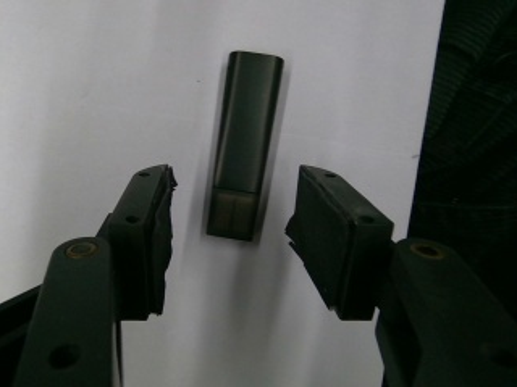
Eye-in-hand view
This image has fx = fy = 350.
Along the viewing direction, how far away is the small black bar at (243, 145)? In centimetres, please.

About 11.5 centimetres.

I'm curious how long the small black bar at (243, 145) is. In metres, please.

About 0.061 metres.

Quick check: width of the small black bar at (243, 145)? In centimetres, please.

About 1.6 centimetres.

